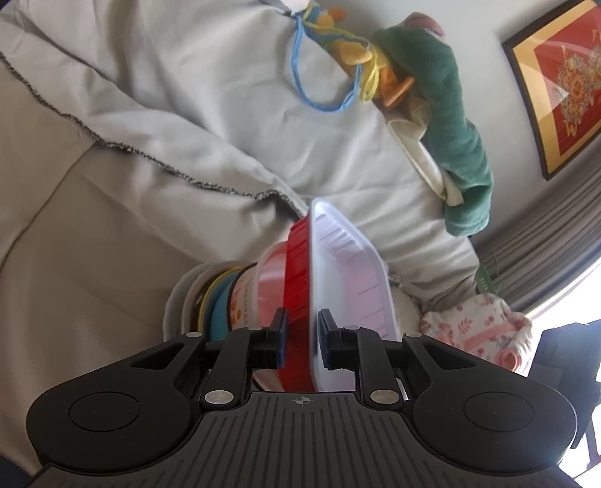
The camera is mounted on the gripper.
- Find the depth of the spot at pixel column 485, row 220.
- 25.9 in
- Depth reading at the spot at pixel column 442, row 271?
- 33.6 in
- Work out how far the spot at pixel column 98, row 305 is from the camera's viewpoint.
- 8.3 in
- What is the distance between the camera and the spot at pixel column 387, row 314?
- 9.1 in
- closer to camera: the spot at pixel column 478, row 191 or the spot at pixel column 112, row 78?
- the spot at pixel column 112, row 78
- What's the spatial distance between the spot at pixel column 485, row 220 and the spot at pixel column 98, row 305?
- 33.1 in
